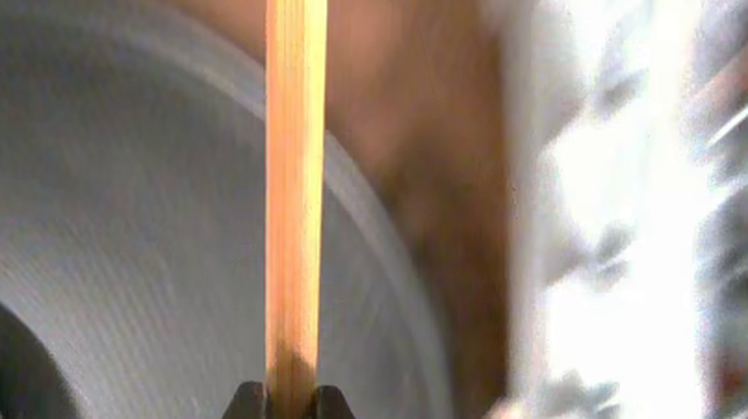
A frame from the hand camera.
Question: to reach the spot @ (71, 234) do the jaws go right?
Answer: No.

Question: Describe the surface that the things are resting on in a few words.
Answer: A brown, blurry surface, possibly wood.

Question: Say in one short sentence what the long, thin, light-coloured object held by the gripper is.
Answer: It looks like a wooden stick, possibly a chopstick.

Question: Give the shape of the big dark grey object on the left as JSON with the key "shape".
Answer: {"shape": "round"}

